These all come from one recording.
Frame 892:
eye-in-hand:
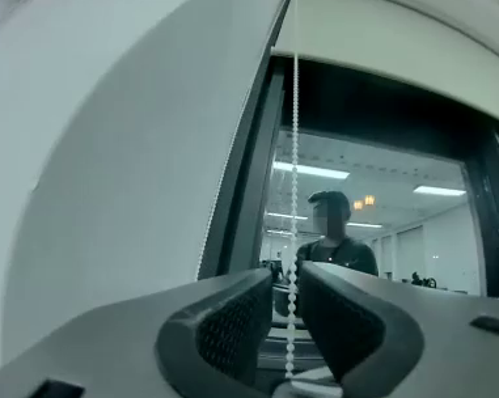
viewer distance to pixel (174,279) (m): 0.224
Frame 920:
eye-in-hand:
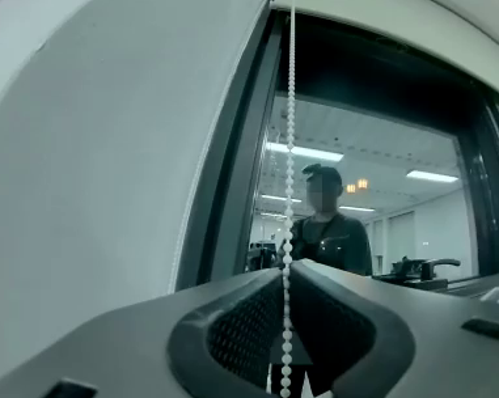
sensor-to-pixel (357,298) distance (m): 0.065
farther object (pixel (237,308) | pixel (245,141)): pixel (245,141)
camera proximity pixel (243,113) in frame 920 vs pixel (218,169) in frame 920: pixel (218,169) in frame 920
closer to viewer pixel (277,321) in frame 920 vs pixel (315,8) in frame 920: pixel (277,321) in frame 920
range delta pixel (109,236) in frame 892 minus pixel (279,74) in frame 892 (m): -0.303
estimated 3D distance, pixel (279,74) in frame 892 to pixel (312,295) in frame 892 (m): 0.501
